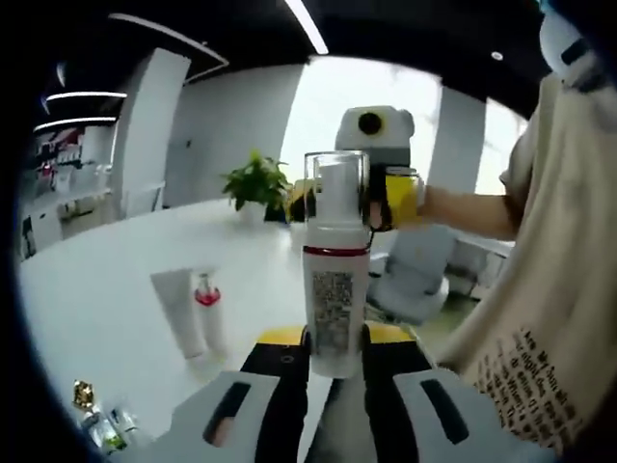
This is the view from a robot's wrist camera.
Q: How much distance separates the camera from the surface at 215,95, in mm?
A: About 2132 mm from the camera.
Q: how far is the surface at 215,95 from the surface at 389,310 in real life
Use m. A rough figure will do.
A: Roughly 3.42 m.
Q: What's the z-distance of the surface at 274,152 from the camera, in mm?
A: 2329 mm.
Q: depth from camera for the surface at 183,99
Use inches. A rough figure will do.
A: Depth: 83 in.
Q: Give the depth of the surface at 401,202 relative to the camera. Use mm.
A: Around 93 mm.
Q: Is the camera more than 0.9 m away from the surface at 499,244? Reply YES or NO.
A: YES
